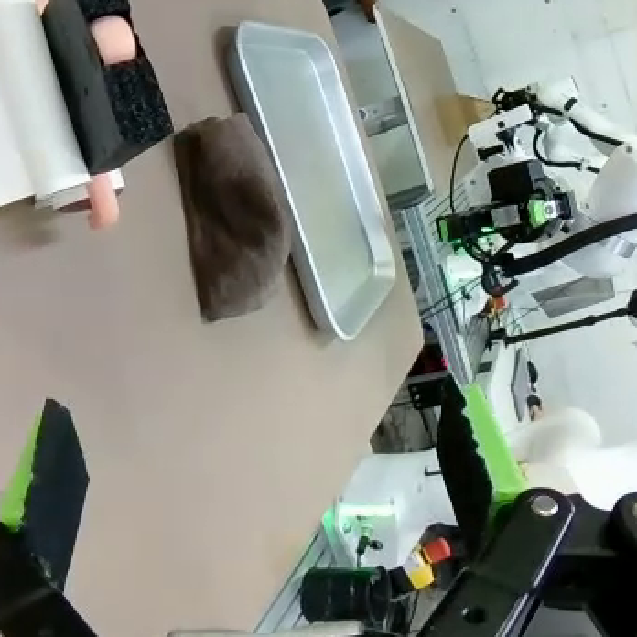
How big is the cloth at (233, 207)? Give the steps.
Physical size ~ 15.6 cm
Edge pixels: (219, 119), (251, 310)
Size in the image = sqrt((251 - 219)**2 + (310 - 119)**2) = 194 px
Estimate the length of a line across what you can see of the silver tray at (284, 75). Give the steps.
Physical size ~ 36.8 cm
Edge pixels: (268, 26), (368, 318)
Size in the image = sqrt((368 - 268)**2 + (318 - 26)**2) = 309 px
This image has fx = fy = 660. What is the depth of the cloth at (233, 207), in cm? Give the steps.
Distance from the camera = focal length * physical size / size in the image = 660 * 15.6 / 194 = 53.1 cm
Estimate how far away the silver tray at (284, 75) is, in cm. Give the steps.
Distance from the camera = focal length * physical size / size in the image = 660 * 36.8 / 309 = 78.6 cm
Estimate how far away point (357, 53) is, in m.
4.067
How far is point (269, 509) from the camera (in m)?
0.537
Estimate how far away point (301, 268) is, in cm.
69.1
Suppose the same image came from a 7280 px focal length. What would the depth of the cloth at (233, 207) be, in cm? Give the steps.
Distance from the camera = focal length * physical size / size in the image = 7280 * 15.6 / 194 = 585.4 cm
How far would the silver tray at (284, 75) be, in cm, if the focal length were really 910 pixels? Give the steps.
Distance from the camera = focal length * physical size / size in the image = 910 * 36.8 / 309 = 108.4 cm
